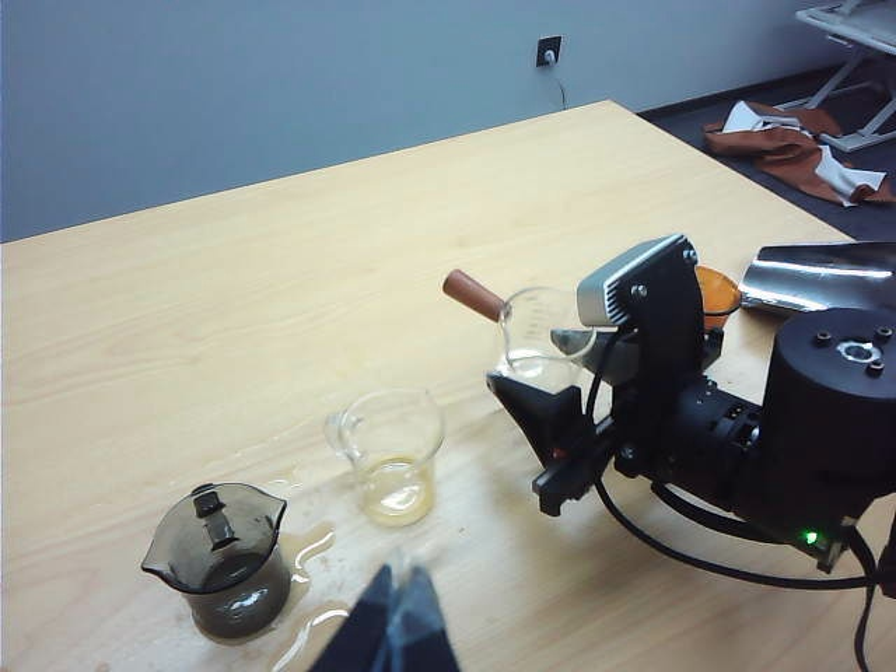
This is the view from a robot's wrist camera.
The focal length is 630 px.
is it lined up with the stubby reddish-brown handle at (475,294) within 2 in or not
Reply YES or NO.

NO.

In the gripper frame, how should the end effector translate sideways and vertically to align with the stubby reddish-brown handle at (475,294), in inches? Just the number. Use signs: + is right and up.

0.6, -3.7

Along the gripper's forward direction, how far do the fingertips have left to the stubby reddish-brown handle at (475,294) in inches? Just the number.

12.1

